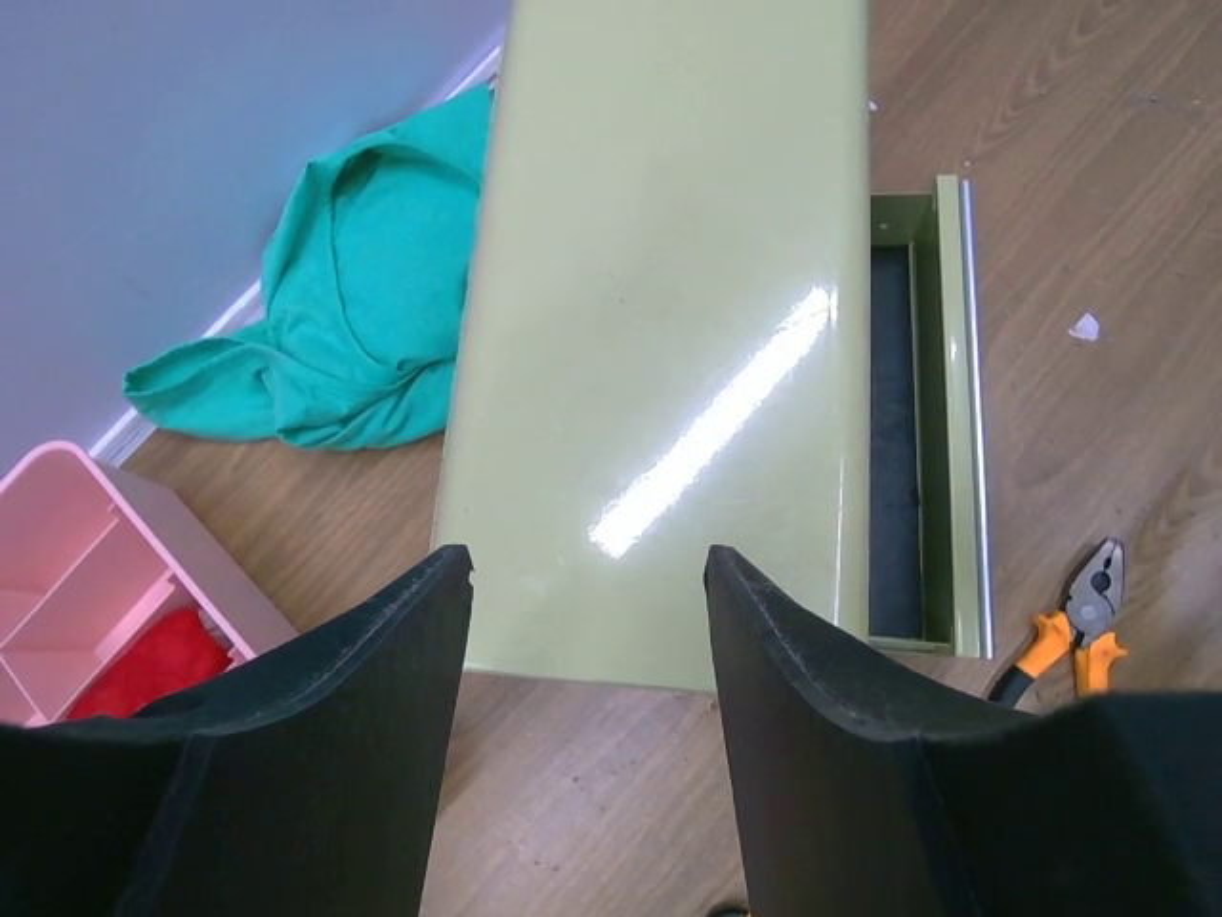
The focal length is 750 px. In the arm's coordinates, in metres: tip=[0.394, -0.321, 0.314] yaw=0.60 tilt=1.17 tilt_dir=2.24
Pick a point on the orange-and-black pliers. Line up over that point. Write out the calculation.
Orange-and-black pliers: at (1079, 629)
Spot straight below the gripper: (646, 611)
Error right in the picture ≈ 0.201 m
Error up in the picture ≈ 0.005 m (measured in the arm's xy plane; from this camera angle, the point appears below the landing spot)
Picture right, in the arm's axes = (cos(yaw), sin(yaw)) = (cos(0.60), sin(0.60)) = (0.825, 0.565)
Picture up, in the arm's axes = (-sin(yaw), cos(yaw)) = (-0.565, 0.825)
Move = error right * picture right + error up * picture up = 0.201 * (0.825, 0.565) + 0.005 * (-0.565, 0.825) = (0.163, 0.118) m
Target = tip + move = (0.394, -0.321) + (0.163, 0.118) = (0.557, -0.203) m
Distance to move = sqrt(0.163^2 + 0.118^2) = 0.201 m
Lined up already (within 0.02 m)? 0.201 >= 0.02, so no
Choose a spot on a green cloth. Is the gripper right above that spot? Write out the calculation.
Green cloth: at (346, 367)
Spot straight below the gripper: (646, 611)
Error right in the picture ≈ -0.198 m
Error up in the picture ≈ 0.162 m
Picture right, in the arm's axes = (cos(yaw), sin(yaw)) = (cos(0.60), sin(0.60)) = (0.825, 0.565)
Picture up, in the arm's axes = (-sin(yaw), cos(yaw)) = (-0.565, 0.825)
Move = error right * picture right + error up * picture up = -0.198 * (0.825, 0.565) + 0.162 * (-0.565, 0.825) = (-0.255, 0.022) m
Target = tip + move = (0.394, -0.321) + (-0.255, 0.022) = (0.139, -0.299) m
Distance to move = sqrt((-0.255)^2 + 0.022^2) = 0.256 m
Lined up (within 0.02 m)? 0.256 >= 0.02, so no
